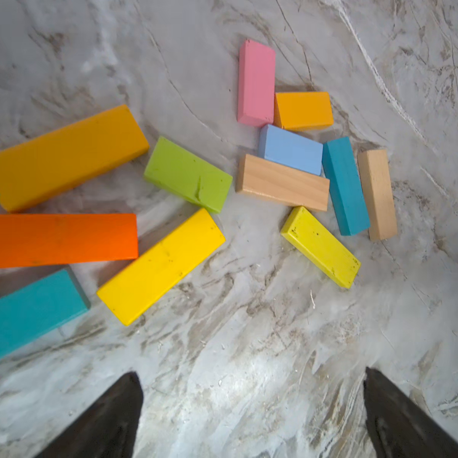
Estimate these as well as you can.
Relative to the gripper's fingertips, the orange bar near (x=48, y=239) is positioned 124 millimeters left, 17 millimeters up and 78 millimeters forward.
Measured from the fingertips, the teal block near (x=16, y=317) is 147 millimeters away.
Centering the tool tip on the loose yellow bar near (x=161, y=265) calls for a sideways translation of 64 millimeters left.
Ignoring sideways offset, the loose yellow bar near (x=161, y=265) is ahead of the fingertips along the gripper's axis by 93 millimeters.
